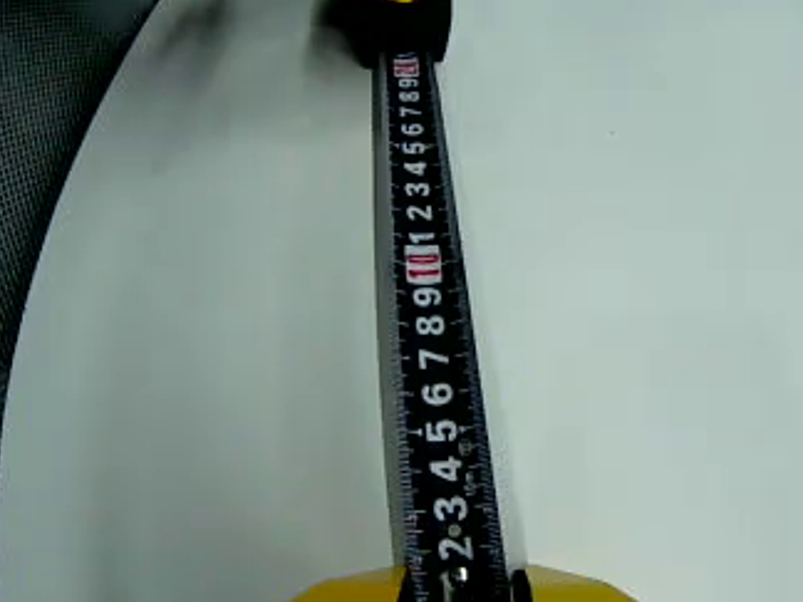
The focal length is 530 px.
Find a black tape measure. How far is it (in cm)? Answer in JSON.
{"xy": [442, 476], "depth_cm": 12.0}
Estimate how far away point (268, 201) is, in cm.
17.8
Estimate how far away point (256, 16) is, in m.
0.240
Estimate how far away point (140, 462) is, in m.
0.137
